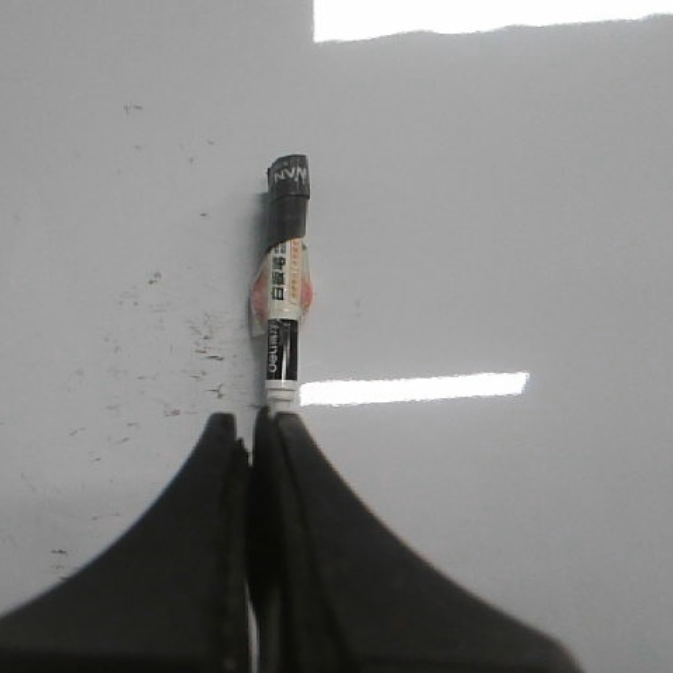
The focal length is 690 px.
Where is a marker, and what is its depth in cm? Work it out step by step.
Pixel: (289, 171)
Edge pixels: (266, 283), (301, 284)
Size in pixels = √((301 - 266)² + (284 - 283)²) = 35 px
Physical size ≈ 1.6 cm
Depth = focal length · physical size / size in pixels = 690 · 1.6 / 35 = 31.5 cm
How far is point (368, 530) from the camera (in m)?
0.08
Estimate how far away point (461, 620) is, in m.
0.06
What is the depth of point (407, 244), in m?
0.35
